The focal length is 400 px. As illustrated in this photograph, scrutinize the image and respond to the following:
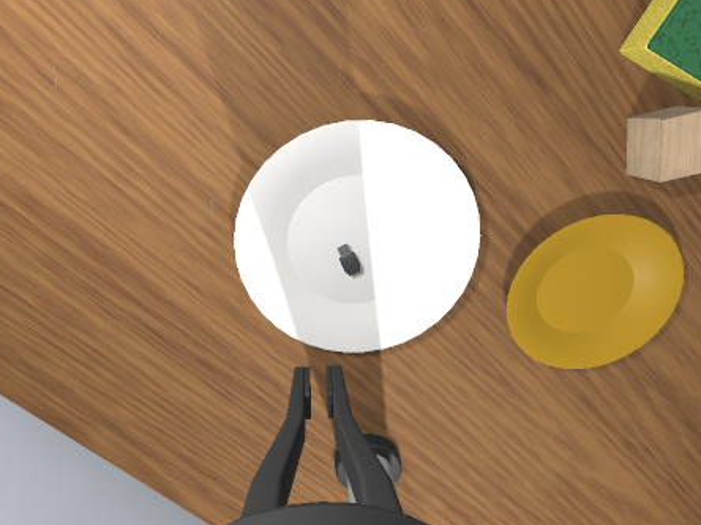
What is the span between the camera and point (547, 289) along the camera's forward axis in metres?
0.482

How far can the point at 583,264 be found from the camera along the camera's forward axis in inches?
18.63

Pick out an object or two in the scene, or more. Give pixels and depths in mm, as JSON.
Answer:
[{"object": "block", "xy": [670, 142], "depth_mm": 387}, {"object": "plate", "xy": [370, 213], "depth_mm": 429}, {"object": "plug", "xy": [348, 260], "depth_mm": 437}]

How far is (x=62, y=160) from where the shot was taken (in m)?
0.383

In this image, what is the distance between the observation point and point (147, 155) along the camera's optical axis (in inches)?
15.33

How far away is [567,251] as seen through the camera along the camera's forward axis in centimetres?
46.3

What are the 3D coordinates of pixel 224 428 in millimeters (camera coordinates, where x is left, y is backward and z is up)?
(170, -527, -219)

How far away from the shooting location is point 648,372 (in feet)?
1.784

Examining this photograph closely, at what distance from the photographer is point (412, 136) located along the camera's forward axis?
38.7 centimetres

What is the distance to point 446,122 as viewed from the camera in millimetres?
405

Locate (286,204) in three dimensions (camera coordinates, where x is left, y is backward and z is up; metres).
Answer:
(0.069, -0.413, 0.062)
